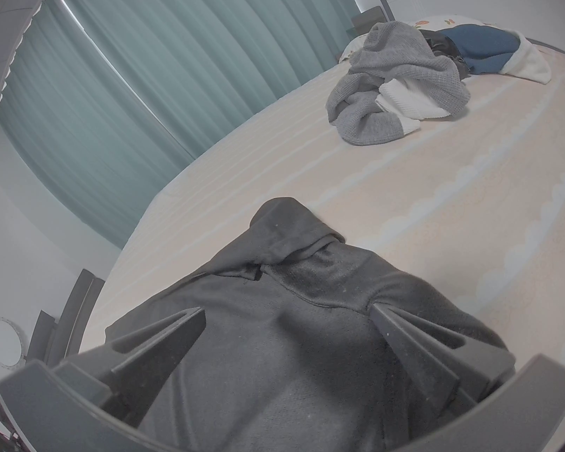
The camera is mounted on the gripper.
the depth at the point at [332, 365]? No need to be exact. 9 centimeters
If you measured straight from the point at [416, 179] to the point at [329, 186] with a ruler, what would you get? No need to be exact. 9 centimeters
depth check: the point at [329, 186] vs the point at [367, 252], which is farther The point at [329, 186]
